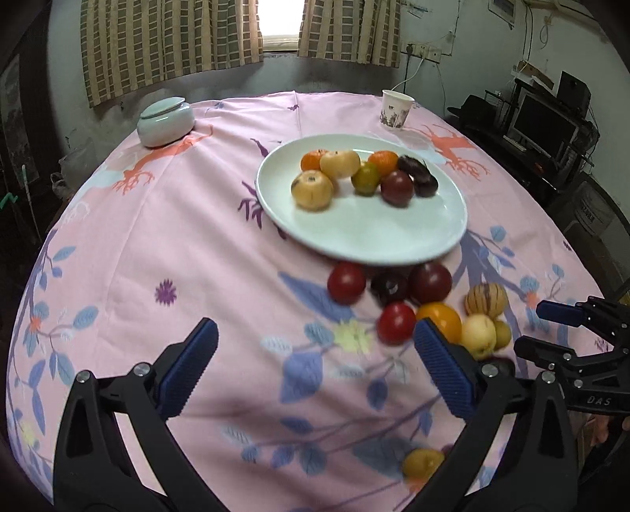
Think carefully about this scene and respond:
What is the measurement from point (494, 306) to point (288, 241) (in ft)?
0.67

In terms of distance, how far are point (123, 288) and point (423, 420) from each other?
293mm

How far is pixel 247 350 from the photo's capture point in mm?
166

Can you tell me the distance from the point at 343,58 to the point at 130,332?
110.2 centimetres

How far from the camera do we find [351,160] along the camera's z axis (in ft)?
0.81

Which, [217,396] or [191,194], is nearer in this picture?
[217,396]

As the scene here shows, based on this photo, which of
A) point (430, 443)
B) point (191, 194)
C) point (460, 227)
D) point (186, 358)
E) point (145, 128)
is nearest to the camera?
point (186, 358)

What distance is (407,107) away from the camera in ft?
1.37

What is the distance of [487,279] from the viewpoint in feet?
0.71

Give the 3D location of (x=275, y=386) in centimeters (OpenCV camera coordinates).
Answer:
(-2.7, 9.6, 15.0)

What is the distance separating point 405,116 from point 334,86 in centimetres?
75.1

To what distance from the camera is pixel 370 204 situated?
11.02 inches

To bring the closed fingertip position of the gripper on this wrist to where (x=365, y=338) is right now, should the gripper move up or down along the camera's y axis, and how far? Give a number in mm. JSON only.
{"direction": "down", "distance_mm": 34}

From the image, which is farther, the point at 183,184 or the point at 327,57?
the point at 327,57

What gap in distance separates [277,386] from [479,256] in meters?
0.25

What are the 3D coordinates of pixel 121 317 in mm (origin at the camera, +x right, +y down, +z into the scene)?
(-183, 64, 169)

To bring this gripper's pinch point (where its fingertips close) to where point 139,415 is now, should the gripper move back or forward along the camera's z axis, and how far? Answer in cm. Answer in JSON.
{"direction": "back", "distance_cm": 8.9}

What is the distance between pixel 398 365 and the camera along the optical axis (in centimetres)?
16.1

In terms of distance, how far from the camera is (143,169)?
339mm

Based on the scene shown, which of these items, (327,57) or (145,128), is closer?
(145,128)

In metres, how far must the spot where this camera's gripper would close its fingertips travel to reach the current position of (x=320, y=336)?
0.06

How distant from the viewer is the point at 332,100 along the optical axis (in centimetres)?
57.2

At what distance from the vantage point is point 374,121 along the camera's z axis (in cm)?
48.8

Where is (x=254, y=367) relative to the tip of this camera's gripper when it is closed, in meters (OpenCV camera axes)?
(-0.043, 0.051, 0.027)

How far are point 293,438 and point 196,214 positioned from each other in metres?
0.25

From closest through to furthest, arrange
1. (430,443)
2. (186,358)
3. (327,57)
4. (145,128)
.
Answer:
(186,358) → (430,443) → (145,128) → (327,57)

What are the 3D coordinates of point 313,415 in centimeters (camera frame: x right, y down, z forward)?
(-0.1, 11.2, 13.7)
